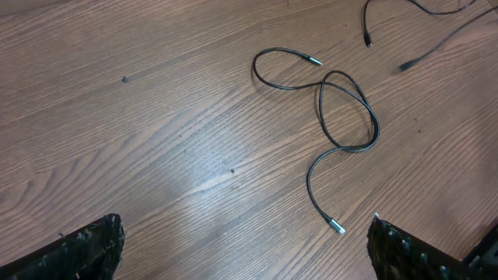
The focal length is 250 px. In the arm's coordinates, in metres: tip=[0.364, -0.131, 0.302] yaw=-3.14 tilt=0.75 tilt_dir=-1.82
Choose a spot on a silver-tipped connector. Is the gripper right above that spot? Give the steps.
Silver-tipped connector: pixel (334, 224)
Where the gripper would land: (201, 213)
Error right in the picture ≈ 0.224 m
Error up in the picture ≈ -0.016 m
Picture right, in the arm's axes = (cos(yaw), sin(yaw)) = (cos(-3.14), sin(-3.14)) = (-1.000, -0.002)
Picture up, in the arm's axes = (-sin(yaw), cos(yaw)) = (0.002, -1.000)
Move = error right × picture right + error up × picture up = 0.224 × (-1.000, -0.002) + (-0.016) × (0.002, -1.000) = (-0.224, 0.016) m
Goal = tip + move = (0.364, -0.131) + (-0.224, 0.016) = (0.140, -0.115) m
Distance to move = √((-0.224)² + 0.016²) = 0.225 m
Lined up (within 0.02 m)? 0.225 ≥ 0.02, so no
